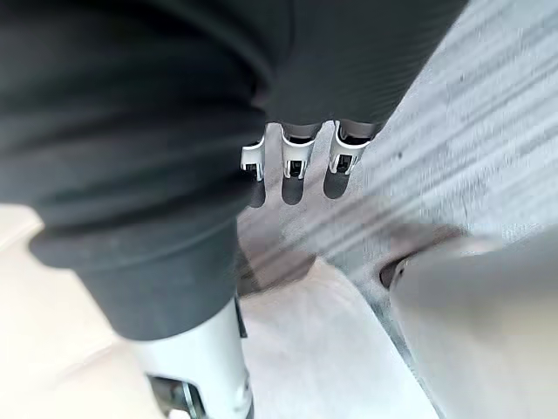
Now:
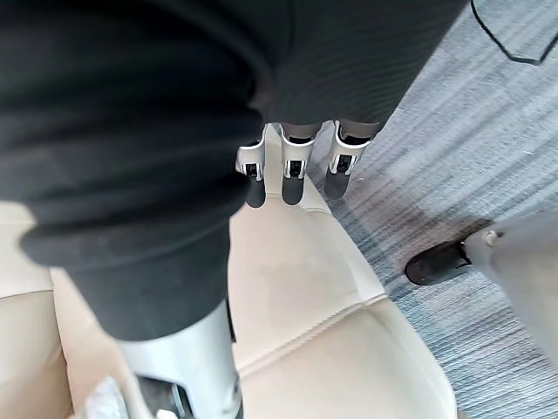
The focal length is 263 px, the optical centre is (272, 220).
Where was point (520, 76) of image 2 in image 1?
hidden
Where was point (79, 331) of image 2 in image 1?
out of view
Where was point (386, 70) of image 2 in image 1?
on the gripper
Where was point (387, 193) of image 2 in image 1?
[242, 229]
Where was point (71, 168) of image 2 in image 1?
on the gripper
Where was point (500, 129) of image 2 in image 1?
hidden
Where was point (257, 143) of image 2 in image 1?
on the gripper
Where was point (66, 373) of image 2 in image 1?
out of view
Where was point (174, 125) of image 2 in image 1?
on the gripper
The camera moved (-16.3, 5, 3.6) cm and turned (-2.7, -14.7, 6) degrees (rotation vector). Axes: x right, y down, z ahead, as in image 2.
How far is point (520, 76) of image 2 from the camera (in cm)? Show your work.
Match in image 1: hidden, so can't triangulate
Estimated depth ≈ 46.2 cm
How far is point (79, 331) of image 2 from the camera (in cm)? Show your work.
Match in image 1: out of view, so can't triangulate
Estimated depth ≈ 54.2 cm
